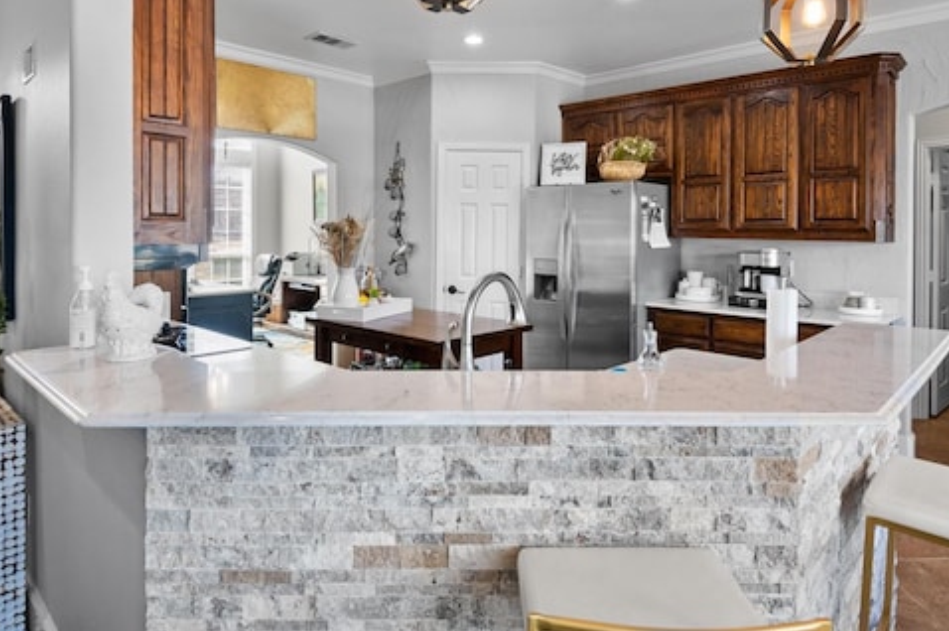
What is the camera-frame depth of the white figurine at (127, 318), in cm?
161.4
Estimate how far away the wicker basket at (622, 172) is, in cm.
473.8
